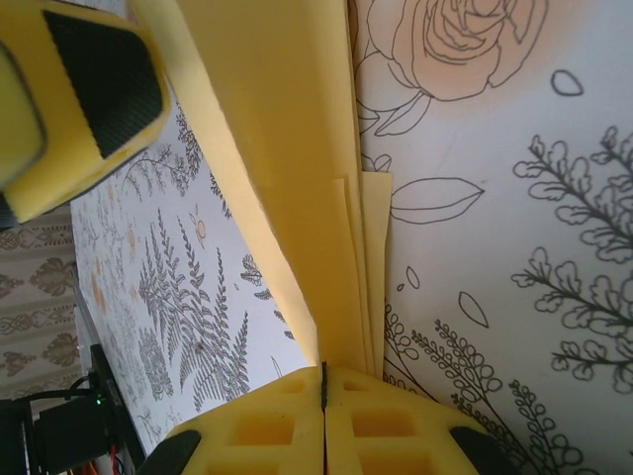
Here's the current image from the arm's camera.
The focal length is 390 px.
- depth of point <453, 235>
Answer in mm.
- 68 millimeters
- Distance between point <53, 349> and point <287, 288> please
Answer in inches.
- 28.9 inches
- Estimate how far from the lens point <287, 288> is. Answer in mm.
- 91 millimeters
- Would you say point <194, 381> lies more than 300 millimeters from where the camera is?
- No
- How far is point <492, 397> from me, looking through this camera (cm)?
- 6.6 centimeters
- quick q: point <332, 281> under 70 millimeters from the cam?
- No
